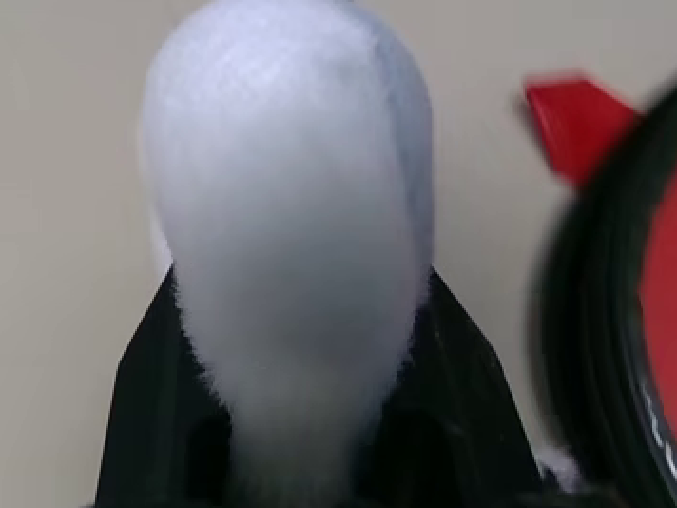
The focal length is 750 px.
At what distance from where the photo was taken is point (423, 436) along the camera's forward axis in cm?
9.0

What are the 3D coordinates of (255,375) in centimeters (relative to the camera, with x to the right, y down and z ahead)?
(-1.0, 1.5, 9.1)

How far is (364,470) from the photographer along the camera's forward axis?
9.6 centimetres

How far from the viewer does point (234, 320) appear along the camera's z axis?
0.09m

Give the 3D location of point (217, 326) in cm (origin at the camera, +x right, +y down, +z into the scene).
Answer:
(-1.5, 0.9, 9.2)

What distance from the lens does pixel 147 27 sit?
0.687 ft

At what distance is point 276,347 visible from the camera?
0.09m

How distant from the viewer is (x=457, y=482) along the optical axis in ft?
0.26

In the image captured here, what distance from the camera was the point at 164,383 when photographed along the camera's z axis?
0.291 ft

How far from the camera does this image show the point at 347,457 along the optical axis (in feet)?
0.31

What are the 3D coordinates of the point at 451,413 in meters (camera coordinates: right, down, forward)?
(0.012, 0.018, 0.088)

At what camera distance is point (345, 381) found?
92 millimetres
